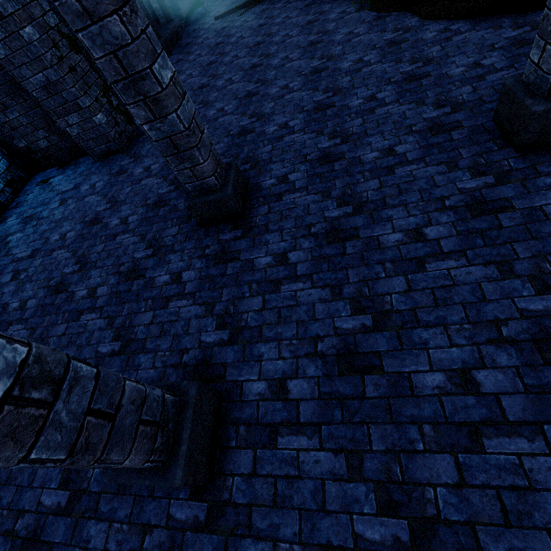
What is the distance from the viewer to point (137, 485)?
2.52 m

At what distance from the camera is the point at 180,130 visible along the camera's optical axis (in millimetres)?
3079

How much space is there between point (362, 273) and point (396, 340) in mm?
778

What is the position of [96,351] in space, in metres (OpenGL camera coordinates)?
(-2.27, -0.97, -3.56)

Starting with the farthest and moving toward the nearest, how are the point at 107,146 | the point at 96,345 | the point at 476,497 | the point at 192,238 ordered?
the point at 107,146 > the point at 192,238 > the point at 96,345 > the point at 476,497

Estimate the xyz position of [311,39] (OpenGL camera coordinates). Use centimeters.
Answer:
(86, 576, -689)

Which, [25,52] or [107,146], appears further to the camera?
[107,146]

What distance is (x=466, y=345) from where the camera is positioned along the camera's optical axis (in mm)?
2297

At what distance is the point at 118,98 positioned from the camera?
7.48 m

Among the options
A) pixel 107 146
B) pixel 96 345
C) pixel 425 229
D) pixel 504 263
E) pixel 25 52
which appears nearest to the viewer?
pixel 504 263

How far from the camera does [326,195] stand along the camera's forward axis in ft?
12.4

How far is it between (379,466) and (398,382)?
626 mm

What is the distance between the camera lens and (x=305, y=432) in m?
2.32

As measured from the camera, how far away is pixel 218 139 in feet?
18.3

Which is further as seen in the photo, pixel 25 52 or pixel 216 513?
pixel 25 52

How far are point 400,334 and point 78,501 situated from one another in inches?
132

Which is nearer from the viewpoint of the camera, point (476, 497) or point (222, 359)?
point (476, 497)

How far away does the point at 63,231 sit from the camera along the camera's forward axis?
560 cm

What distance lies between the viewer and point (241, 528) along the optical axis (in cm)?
211

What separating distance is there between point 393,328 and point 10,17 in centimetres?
770

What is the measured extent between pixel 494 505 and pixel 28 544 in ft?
12.6

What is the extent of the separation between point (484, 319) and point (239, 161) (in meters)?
4.20

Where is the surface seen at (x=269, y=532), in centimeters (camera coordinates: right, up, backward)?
(-4, -188, -204)
